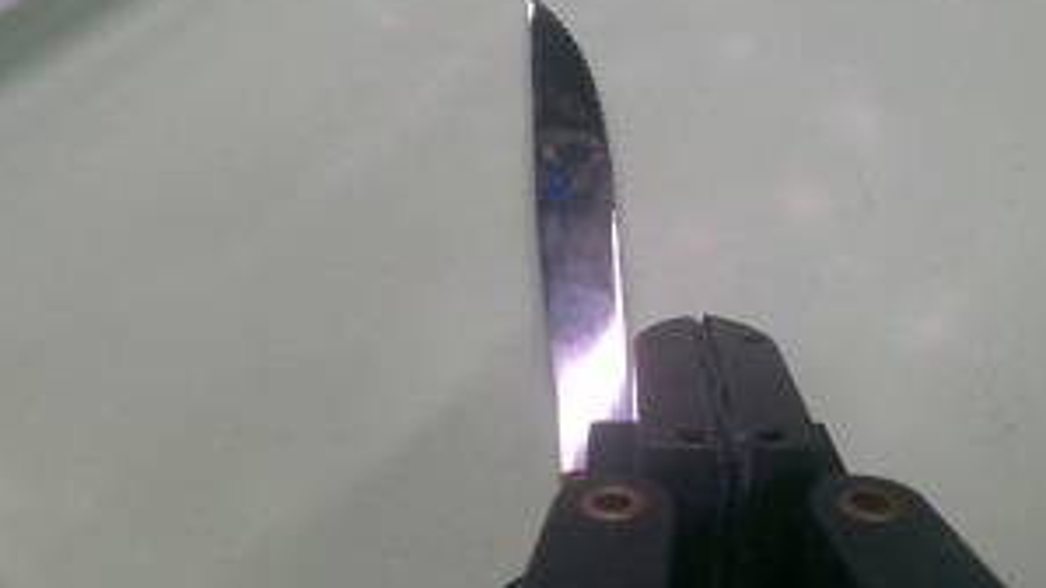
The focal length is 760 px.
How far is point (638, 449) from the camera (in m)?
0.078
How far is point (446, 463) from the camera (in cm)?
13.0
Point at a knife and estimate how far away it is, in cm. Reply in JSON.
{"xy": [578, 218], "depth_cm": 14.9}
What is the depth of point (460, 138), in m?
0.156
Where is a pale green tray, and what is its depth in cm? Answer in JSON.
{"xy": [1012, 183], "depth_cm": 16.2}
